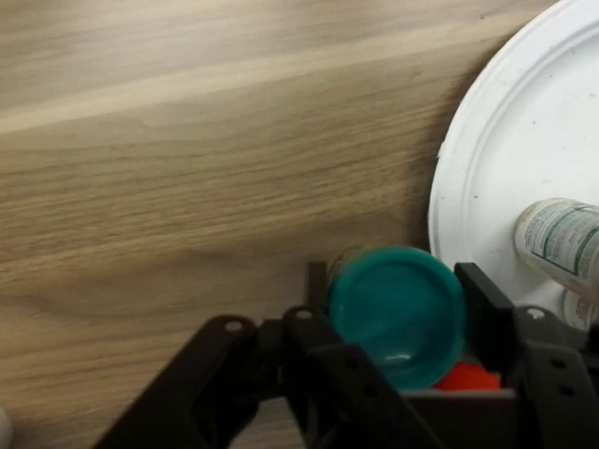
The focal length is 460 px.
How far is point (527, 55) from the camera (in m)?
0.21
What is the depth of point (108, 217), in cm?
23.7
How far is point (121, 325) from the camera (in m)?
0.25
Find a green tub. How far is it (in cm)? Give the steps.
Pixel: (397, 322)
Opposite edges: (350, 261), (456, 361)
Apparent span = √((456 − 350)² + (361 − 261)²) = 146 px
Real span ≈ 5.1 cm
Depth = focal length × real span / apparent span = 460 × 5.1 / 146 = 16.1 cm
